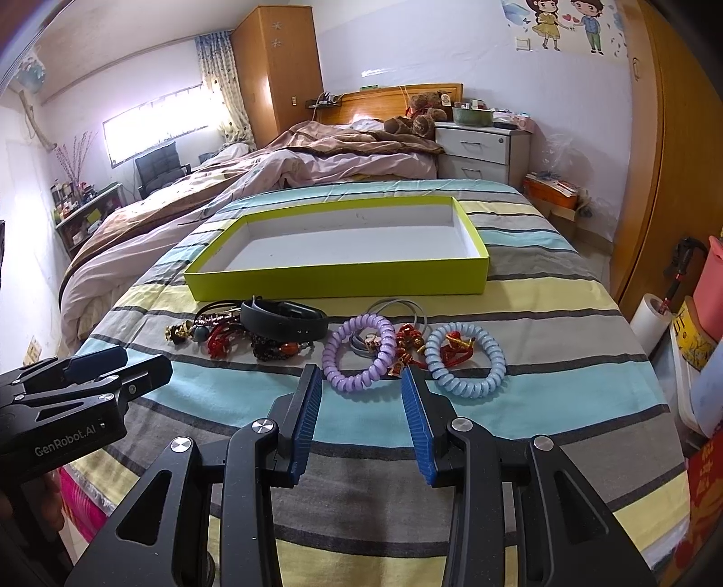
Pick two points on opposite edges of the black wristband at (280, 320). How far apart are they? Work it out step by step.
True span ≈ 5.8 cm
Edges: (240, 315), (327, 327)
Apparent span = √((327 - 240)² + (327 - 315)²) = 88 px
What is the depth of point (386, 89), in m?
1.582
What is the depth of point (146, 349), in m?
0.204
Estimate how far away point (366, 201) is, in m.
0.325
